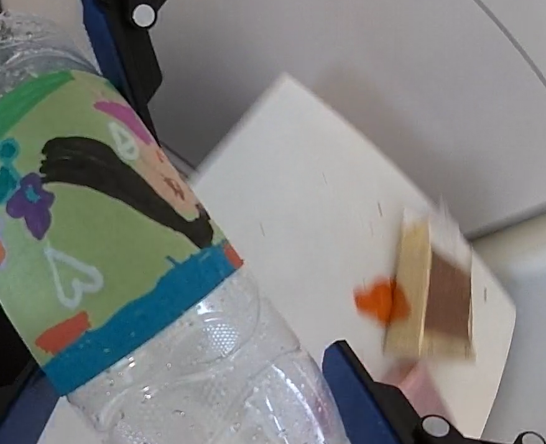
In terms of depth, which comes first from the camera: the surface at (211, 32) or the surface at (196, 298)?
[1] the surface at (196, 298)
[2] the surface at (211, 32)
1
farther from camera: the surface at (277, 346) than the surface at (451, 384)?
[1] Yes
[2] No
2
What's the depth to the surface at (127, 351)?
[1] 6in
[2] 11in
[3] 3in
3
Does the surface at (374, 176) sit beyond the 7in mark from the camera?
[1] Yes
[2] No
1
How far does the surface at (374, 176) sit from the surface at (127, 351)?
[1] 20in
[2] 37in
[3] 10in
3
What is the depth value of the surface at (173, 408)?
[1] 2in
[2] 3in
2
